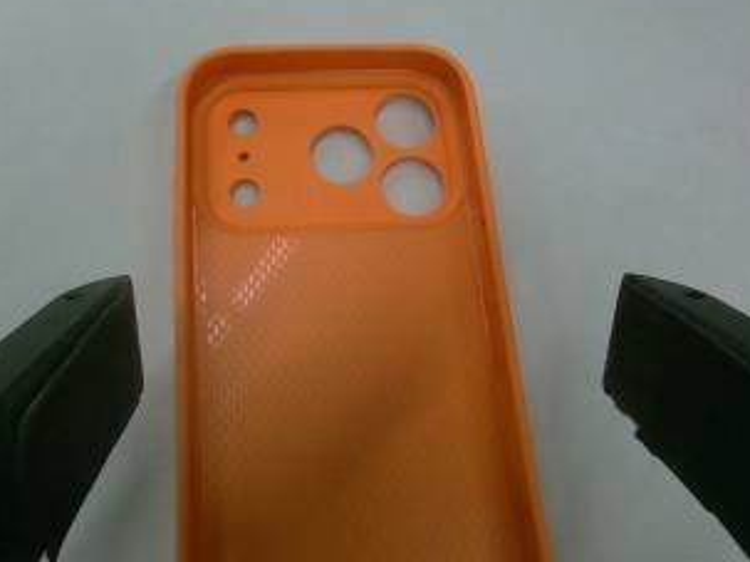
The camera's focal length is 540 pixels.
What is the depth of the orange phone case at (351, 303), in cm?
12.8
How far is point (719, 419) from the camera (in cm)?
7.1
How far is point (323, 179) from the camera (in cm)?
14.0
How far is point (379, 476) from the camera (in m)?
0.120
